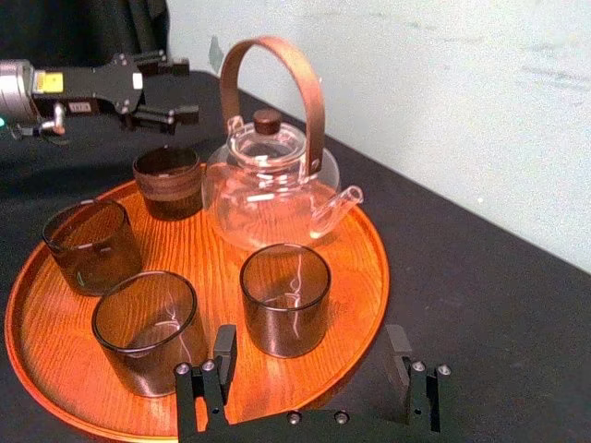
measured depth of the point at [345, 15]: 0.476 meters.
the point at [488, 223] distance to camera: 0.408 meters.
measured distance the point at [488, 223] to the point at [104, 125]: 0.604 meters.
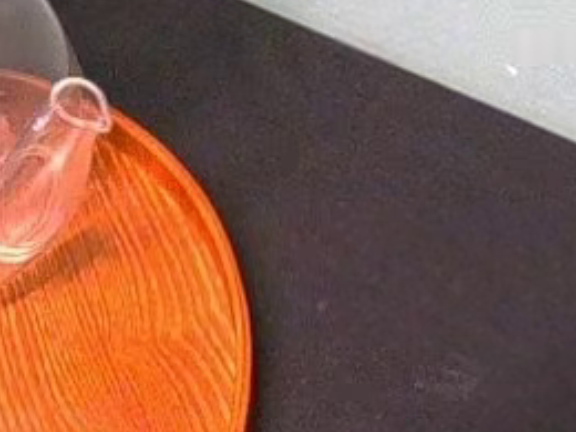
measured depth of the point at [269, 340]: 0.279 meters.
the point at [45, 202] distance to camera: 0.249 meters.
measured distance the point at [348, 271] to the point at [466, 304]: 0.042 meters.
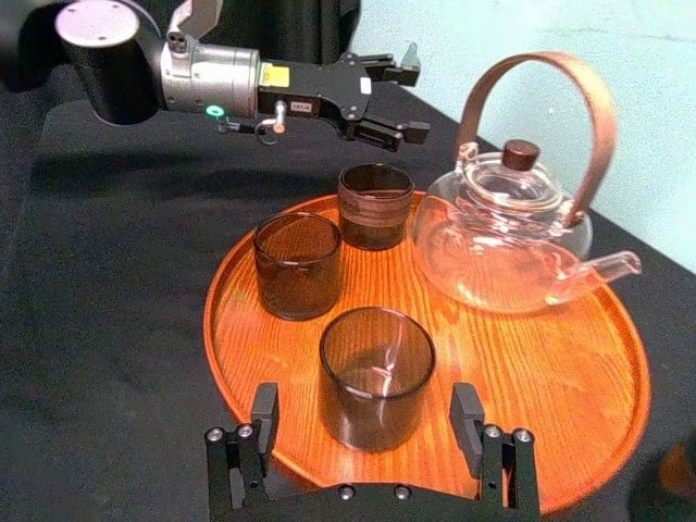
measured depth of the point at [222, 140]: 0.609 meters.
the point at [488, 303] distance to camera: 0.340 meters.
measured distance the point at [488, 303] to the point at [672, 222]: 0.249 meters.
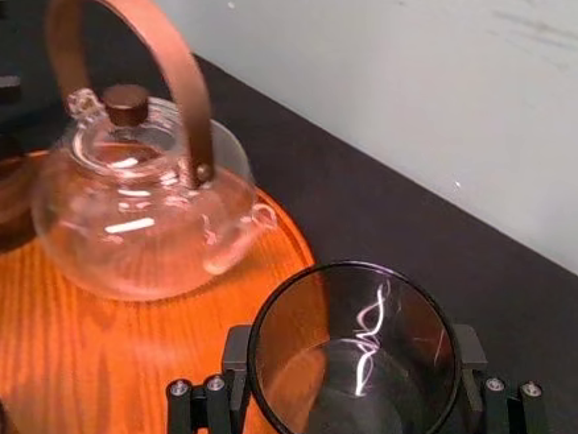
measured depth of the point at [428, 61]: 0.385 meters.
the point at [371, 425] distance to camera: 0.191 meters.
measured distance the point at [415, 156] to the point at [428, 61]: 0.088 meters.
